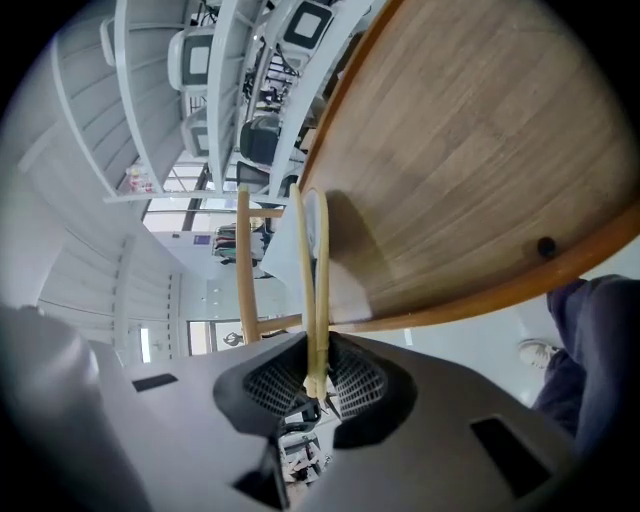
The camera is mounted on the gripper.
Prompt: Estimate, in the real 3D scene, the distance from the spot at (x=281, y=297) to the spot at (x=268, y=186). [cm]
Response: 291.3 centimeters

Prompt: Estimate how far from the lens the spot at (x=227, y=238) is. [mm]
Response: 3388 millimeters

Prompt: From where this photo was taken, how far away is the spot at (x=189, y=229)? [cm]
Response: 358.3 centimeters

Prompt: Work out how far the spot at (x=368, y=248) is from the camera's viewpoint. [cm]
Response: 15.2 centimeters

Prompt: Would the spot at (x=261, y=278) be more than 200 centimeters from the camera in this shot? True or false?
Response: true

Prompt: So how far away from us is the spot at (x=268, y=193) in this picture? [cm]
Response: 101.4 centimeters

